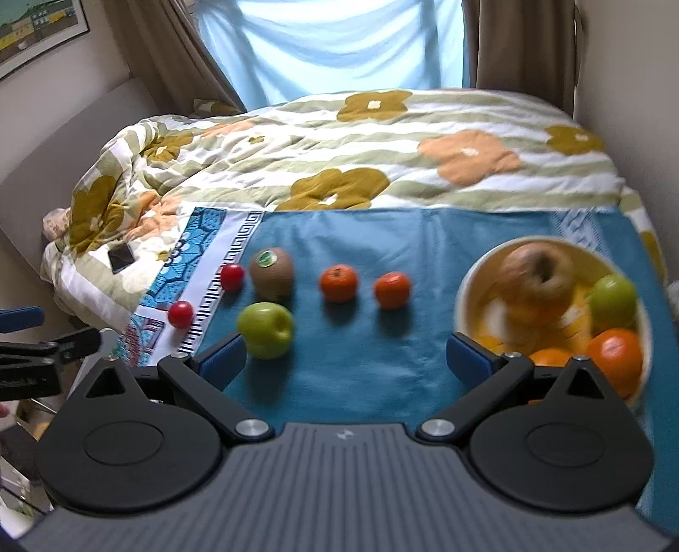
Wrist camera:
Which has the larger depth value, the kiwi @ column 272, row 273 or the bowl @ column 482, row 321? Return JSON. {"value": "kiwi"}
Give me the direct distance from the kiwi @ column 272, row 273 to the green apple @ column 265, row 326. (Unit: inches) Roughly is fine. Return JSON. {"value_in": 3}
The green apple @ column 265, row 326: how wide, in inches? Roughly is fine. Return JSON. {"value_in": 2}
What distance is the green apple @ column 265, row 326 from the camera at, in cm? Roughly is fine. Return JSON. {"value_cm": 26}
